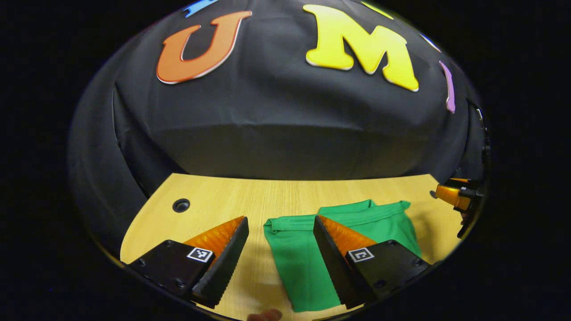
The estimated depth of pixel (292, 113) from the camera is 27.6 cm.
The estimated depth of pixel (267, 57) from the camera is 21.2 cm.
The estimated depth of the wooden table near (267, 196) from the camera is 30.7 cm.
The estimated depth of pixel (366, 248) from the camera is 7.0 cm.
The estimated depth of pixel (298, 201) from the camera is 30.1 cm.
